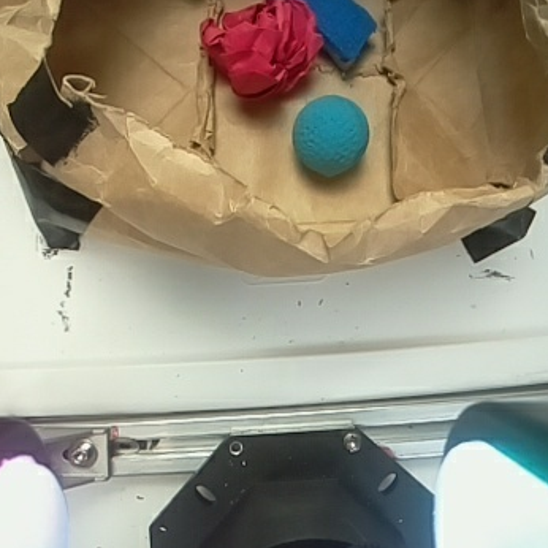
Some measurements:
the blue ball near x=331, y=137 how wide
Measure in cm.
4.0 cm
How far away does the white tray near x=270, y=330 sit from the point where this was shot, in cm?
29.0 cm
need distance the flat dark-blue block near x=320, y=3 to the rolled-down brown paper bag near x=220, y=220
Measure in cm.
17.7 cm
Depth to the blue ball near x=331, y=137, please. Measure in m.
0.268 m
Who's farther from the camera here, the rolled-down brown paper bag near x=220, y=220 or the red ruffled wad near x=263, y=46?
the red ruffled wad
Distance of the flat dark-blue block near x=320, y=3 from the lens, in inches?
11.1 in
